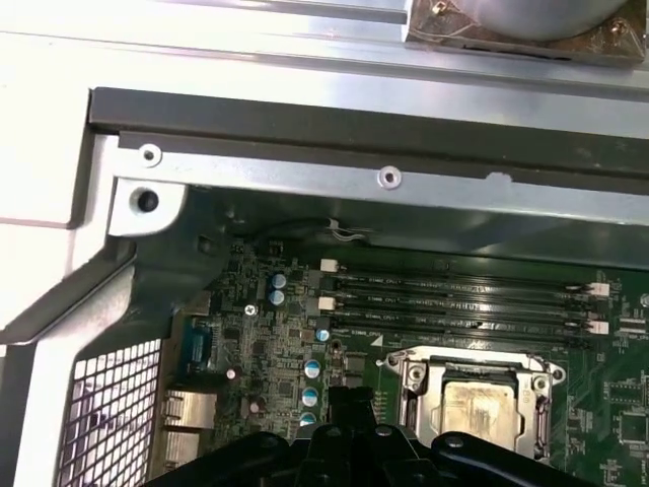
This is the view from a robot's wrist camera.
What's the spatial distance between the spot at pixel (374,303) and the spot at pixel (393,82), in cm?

They're about 14.9 cm apart.

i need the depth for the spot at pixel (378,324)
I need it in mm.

227 mm or so.

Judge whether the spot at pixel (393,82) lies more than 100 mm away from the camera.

Yes

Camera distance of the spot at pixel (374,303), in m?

About 0.227 m.

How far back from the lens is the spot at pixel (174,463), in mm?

That's 192 mm.

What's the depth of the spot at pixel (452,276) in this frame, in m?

Looks like 0.229 m.

